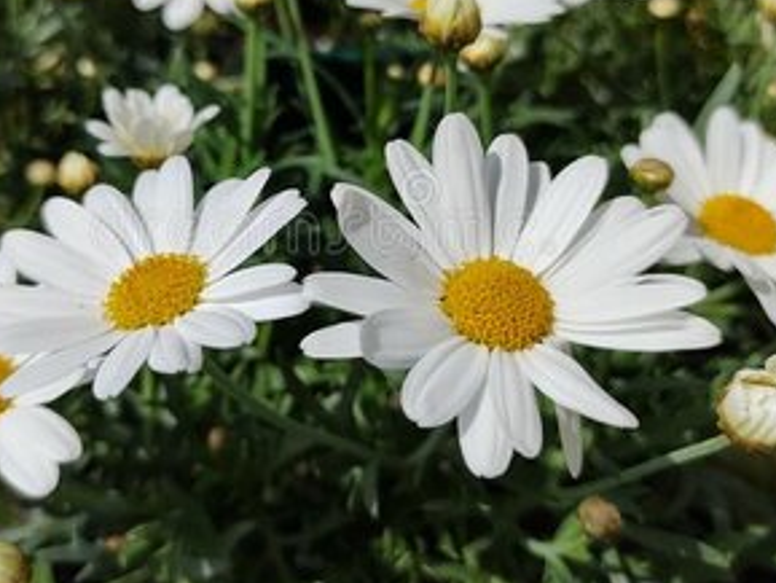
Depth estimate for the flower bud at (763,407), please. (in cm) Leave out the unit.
21.4
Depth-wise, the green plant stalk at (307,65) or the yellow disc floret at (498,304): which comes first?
yellow disc floret
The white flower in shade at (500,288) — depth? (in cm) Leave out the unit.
22.3
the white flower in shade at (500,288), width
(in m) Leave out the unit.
0.052
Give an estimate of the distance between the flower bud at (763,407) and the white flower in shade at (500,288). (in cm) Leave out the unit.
3.5
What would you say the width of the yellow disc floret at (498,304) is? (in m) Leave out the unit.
0.015
